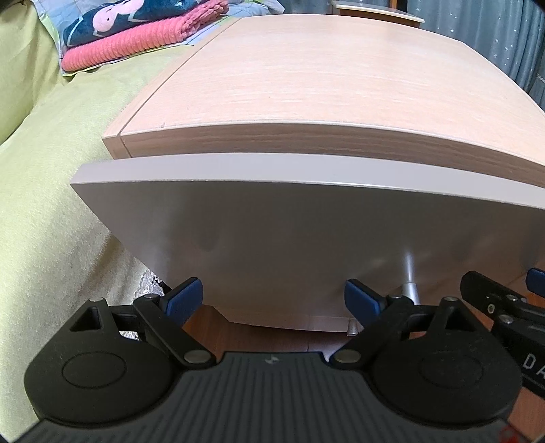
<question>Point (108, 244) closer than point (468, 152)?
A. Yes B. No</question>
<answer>B.</answer>
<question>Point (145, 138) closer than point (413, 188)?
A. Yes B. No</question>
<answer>B.</answer>
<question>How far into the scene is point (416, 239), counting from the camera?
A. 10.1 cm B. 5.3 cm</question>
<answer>A.</answer>
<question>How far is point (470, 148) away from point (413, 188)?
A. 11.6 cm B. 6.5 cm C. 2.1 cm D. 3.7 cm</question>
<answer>B.</answer>
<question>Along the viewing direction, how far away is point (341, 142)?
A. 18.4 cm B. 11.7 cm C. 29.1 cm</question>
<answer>B.</answer>
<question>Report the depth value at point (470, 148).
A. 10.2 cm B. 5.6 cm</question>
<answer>A.</answer>
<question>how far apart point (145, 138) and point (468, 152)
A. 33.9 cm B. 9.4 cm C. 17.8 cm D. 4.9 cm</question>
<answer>C.</answer>
